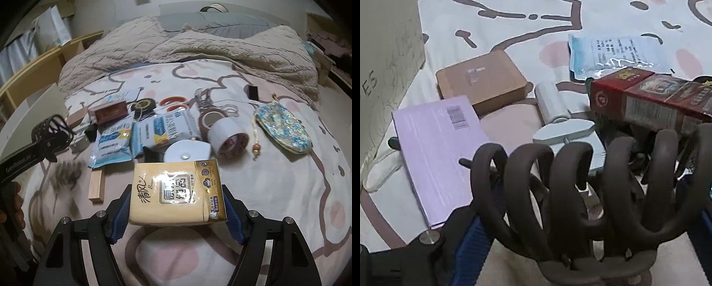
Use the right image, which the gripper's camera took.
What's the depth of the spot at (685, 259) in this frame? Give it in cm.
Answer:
15.0 cm.
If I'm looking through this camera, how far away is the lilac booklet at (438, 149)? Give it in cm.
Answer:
19.1 cm.
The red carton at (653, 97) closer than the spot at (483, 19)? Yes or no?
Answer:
Yes.
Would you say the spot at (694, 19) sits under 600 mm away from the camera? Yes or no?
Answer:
Yes.
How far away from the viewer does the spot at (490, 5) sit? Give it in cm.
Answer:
35.5 cm.
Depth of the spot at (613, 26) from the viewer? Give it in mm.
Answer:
309 mm.
